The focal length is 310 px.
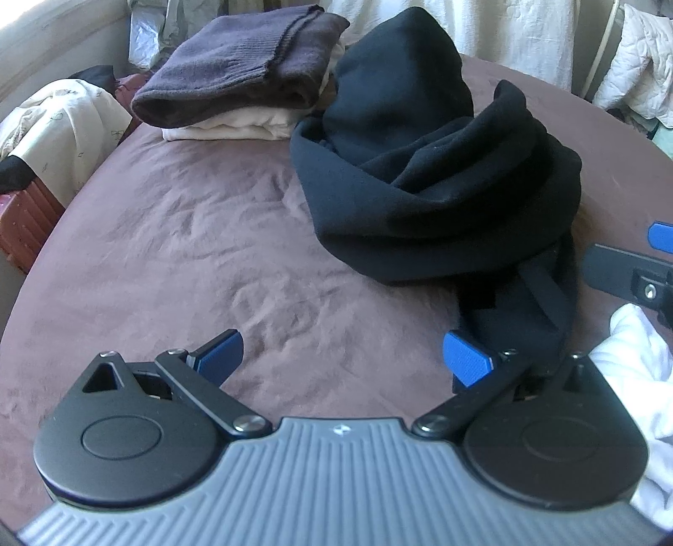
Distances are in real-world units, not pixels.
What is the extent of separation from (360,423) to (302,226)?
0.263m

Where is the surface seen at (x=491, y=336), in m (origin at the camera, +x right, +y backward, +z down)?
(0.122, -0.232, 0.056)

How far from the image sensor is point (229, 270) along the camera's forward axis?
0.283 m

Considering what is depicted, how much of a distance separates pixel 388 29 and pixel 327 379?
11.56 inches

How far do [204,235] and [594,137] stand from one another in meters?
0.751

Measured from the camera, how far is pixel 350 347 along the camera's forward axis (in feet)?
0.821

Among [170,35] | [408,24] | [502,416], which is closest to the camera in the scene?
[502,416]

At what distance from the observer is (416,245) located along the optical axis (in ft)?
0.751

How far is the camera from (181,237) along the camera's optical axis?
11.86 inches

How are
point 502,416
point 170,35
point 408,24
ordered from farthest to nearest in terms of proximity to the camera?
point 170,35
point 408,24
point 502,416

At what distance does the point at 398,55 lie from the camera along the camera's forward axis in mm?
214

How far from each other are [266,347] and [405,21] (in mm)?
290

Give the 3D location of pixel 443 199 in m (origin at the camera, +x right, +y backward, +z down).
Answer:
(0.065, -0.189, -0.043)

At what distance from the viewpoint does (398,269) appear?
0.243 m

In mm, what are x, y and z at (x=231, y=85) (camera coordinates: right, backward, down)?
(-118, -286, -198)

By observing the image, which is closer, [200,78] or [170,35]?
[200,78]

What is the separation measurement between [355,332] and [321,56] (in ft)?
1.073

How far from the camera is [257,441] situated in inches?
2.24

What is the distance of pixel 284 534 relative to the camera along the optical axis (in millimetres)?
35

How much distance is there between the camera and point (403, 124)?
0.798 feet

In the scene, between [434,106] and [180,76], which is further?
[180,76]

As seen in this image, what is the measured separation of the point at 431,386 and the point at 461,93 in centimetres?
25.1

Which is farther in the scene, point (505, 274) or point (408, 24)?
point (505, 274)
